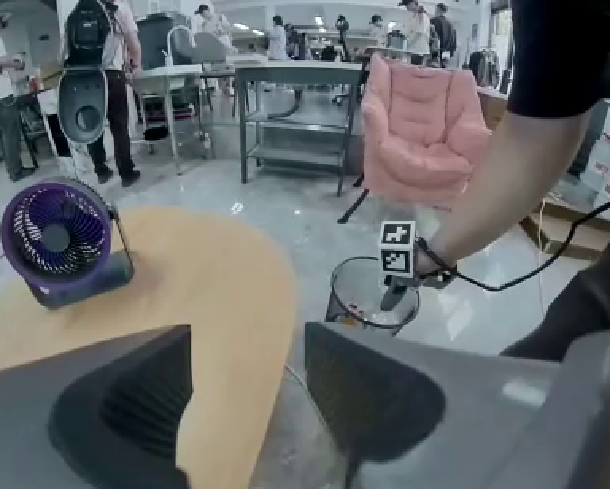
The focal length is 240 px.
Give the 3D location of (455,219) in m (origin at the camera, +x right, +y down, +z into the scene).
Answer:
(0.253, -0.035, 0.390)

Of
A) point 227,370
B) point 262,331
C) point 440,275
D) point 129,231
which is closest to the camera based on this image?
point 227,370

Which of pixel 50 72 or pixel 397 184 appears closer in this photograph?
pixel 397 184

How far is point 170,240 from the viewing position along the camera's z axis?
1.311 ft

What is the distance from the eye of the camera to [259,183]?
157.7 cm

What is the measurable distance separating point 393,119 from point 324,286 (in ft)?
3.233

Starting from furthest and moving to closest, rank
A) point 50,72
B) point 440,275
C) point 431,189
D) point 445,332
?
point 50,72
point 431,189
point 445,332
point 440,275

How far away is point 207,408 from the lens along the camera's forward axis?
8.54 inches

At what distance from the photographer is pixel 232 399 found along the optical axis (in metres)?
0.230

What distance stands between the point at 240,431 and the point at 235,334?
11.4cm

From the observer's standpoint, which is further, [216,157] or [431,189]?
[216,157]

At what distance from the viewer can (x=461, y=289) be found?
102.8 cm

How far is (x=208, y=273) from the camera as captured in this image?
0.357 meters

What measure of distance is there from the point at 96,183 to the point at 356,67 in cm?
199.5

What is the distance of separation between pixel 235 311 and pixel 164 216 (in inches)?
11.27

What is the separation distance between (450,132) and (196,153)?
6.453 ft

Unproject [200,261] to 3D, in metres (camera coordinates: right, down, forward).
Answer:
(-0.170, 0.031, 0.374)

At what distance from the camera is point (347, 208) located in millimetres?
1434

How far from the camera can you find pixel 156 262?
0.353 m

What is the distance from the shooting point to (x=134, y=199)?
1.273 metres

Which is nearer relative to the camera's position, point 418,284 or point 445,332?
point 418,284

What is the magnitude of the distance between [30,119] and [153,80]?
7.431 ft

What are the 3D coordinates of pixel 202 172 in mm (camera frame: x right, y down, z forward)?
(-763, -544, 1637)
